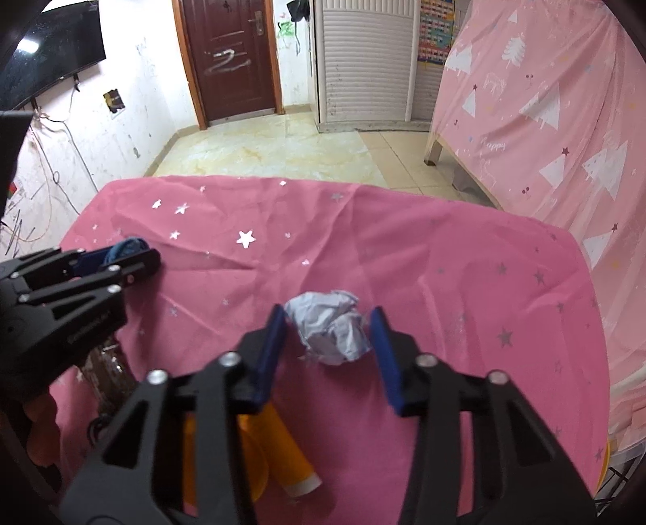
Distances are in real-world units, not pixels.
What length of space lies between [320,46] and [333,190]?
1784mm

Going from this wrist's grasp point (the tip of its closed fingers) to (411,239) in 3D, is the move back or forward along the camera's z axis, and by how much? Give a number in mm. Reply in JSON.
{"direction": "forward", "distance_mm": 30}

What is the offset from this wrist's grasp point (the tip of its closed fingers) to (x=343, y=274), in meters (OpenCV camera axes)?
(0.008, -0.025, 0.016)

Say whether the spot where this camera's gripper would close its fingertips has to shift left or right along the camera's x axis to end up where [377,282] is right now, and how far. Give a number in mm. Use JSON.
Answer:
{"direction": "right", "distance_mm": 28}

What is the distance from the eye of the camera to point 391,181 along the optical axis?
1.435 meters

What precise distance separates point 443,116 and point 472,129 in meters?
0.279

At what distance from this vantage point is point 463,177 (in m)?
1.331

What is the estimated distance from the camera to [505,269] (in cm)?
14.1

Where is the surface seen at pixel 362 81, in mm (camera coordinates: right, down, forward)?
(262, -1312, 1549)

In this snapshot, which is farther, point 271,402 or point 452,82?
point 452,82

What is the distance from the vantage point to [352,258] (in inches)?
5.98

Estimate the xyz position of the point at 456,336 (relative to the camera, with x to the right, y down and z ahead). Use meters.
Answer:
(0.070, 0.045, 0.118)

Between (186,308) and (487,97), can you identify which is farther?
(487,97)

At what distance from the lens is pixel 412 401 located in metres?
0.061

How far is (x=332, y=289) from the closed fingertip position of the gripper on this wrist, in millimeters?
19

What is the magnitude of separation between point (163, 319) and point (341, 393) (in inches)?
4.48

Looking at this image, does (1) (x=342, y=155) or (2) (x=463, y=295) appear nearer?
(2) (x=463, y=295)

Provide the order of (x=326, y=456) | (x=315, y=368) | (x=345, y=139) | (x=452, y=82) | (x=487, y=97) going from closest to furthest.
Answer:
1. (x=326, y=456)
2. (x=315, y=368)
3. (x=487, y=97)
4. (x=452, y=82)
5. (x=345, y=139)

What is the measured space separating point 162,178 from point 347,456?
11.63 inches

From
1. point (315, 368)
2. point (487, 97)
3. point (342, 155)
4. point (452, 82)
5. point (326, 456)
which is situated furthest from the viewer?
point (342, 155)

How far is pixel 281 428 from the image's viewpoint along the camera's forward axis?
8.5 cm

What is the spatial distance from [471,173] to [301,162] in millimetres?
1070

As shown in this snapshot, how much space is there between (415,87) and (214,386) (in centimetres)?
221.5

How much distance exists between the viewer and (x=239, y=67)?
1.774m

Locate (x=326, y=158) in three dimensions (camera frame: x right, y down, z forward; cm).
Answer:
(-1.2, -65.6, 161.0)

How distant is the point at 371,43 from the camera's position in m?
1.287

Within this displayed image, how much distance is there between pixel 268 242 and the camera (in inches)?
6.34
